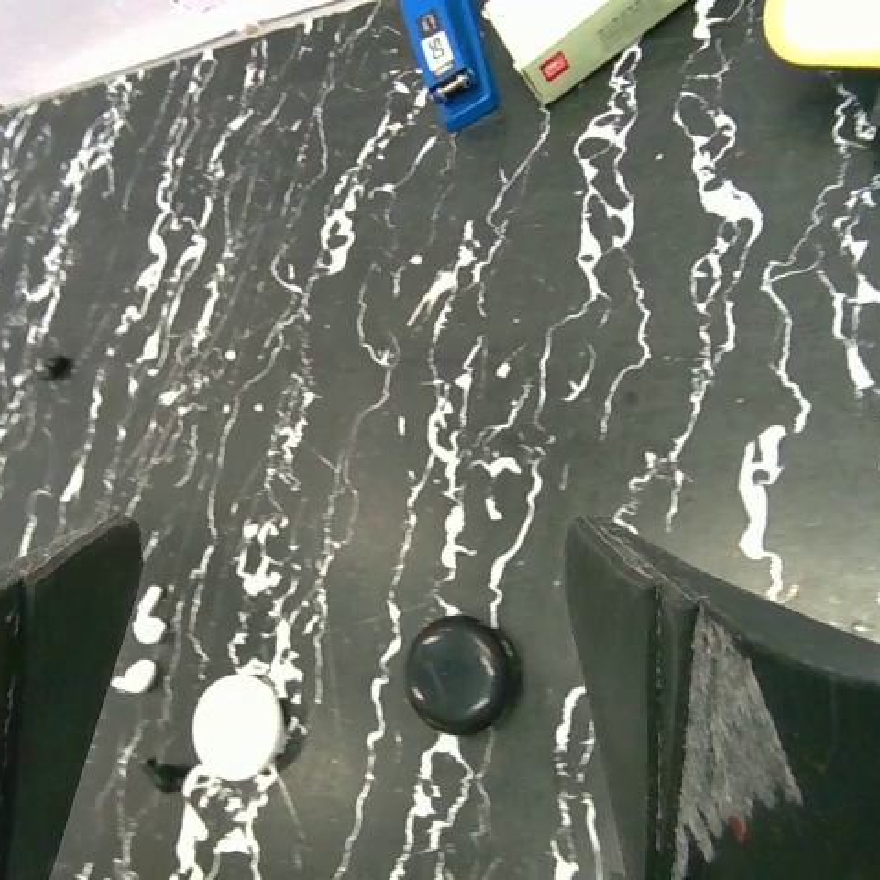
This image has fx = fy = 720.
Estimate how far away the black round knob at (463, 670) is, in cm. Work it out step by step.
Actual span: about 4.7 cm
Edge pixels: (463, 616), (463, 734)
Span in pixels = 734 - 616 = 118 px
Distance = focal length * actual span / span in pixels = 720 * 4.7 / 118 = 28.7 cm
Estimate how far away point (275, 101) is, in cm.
50.6
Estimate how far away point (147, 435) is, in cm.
47.8
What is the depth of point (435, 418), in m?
0.36
